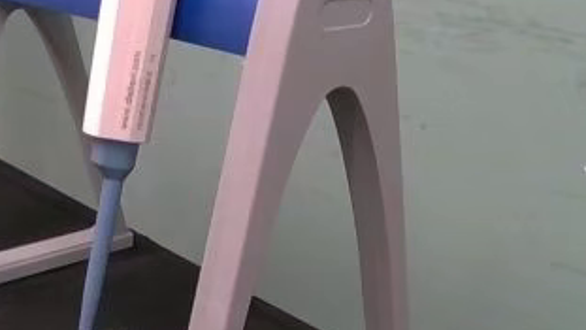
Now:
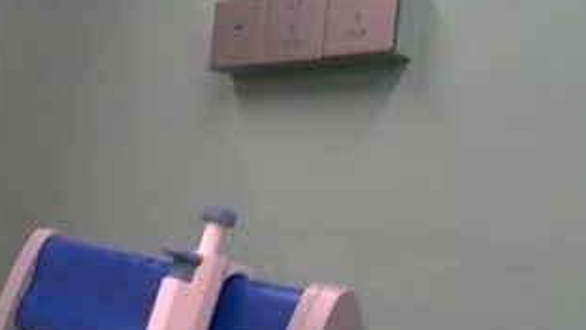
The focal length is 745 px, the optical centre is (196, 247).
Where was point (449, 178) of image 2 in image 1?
out of view
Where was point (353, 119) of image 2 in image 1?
out of view
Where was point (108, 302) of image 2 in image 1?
out of view
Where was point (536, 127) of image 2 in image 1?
out of view
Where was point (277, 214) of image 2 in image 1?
out of view
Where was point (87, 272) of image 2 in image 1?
out of view
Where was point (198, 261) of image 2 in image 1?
out of view
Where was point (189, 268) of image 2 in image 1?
out of view
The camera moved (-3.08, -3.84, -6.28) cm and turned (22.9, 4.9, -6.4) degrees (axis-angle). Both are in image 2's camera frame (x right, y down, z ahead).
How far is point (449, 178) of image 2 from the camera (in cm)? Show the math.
Same point in image 1: out of view, so can't triangulate
Estimated depth ≈ 71.7 cm
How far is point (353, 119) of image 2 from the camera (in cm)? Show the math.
Same point in image 1: out of view, so can't triangulate
Estimated depth ≈ 80.0 cm
